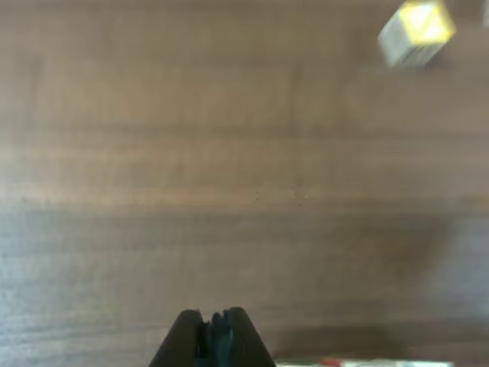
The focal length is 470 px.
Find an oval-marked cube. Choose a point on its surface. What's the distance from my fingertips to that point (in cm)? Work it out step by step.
Where the fingertips would meet: at (211, 335), depth ~ 9.5 cm
Oval-marked cube: at (419, 29), depth ~ 31.5 cm
Ahead = object depth - fingertip depth = 31.5 - 9.5 = 22.0 cm
Right of the fingertips ~ 13.8 cm
Down from the fingertips ~ -12.6 cm
Total distance = sqrt(ahead**2 + right**2 + down**2) = sqrt(22.0**2 + 13.8**2 + (-12.6)**2) = 28.9 cm
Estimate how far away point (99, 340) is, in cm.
24.4
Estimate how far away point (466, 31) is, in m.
0.36
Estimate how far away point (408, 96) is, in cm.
33.0
